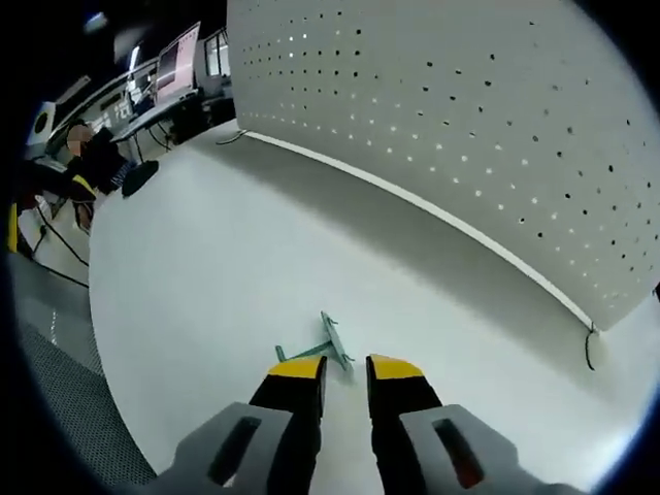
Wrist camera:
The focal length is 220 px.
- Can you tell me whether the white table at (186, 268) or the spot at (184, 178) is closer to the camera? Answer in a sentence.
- Comparing the white table at (186, 268) with the spot at (184, 178), the nearer to the camera is the white table at (186, 268).
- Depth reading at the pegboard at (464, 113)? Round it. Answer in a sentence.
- The pegboard at (464, 113) is at a depth of 13 centimeters.
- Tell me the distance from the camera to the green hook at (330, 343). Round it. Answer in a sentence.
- From the lens, the green hook at (330, 343) is about 14 centimeters away.
